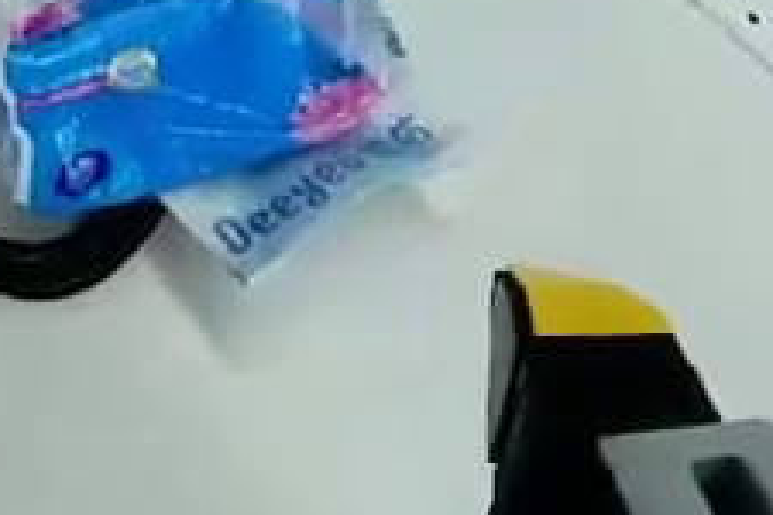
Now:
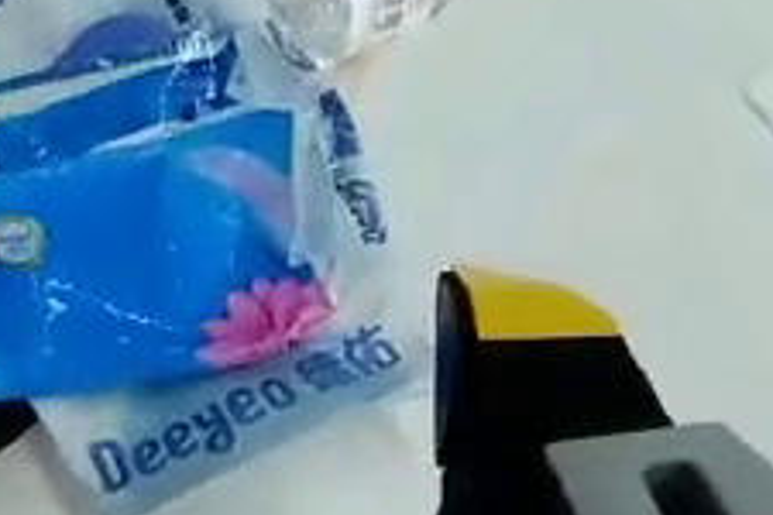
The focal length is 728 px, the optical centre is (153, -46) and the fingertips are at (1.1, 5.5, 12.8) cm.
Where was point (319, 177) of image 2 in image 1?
[360, 1]
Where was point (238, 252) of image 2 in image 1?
[305, 64]
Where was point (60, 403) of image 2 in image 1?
[185, 193]
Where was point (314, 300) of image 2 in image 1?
[368, 89]
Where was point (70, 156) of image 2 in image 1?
[171, 1]
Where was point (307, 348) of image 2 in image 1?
[365, 133]
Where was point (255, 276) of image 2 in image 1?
[320, 81]
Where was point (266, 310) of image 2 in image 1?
[333, 100]
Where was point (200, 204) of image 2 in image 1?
[274, 28]
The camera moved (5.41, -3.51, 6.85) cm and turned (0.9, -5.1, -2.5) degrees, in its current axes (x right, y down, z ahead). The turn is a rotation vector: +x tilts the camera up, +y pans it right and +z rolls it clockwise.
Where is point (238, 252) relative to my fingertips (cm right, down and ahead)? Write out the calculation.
In image 1: (305, 64)
Lens distortion: too large to triangulate
Depth: about 18.5 cm
Right of the camera: about 2.3 cm
Down from the camera: about 8.1 cm
Offset = (right, down, depth) - fingertips = (2.3, 8.1, 18.5) - (1.1, 5.5, 12.8) = (1.2, 2.6, 5.7) cm
Between the fingers? no
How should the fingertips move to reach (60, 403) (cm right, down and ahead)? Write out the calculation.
In image 1: (185, 193)
Lens distortion: too large to triangulate
Depth: about 17.1 cm
Right of the camera: about -2.6 cm
Down from the camera: about 12.4 cm
Offset = (right, down, depth) - fingertips = (-2.6, 12.4, 17.1) - (1.1, 5.5, 12.8) = (-3.7, 6.9, 4.3) cm
Between the fingers? no
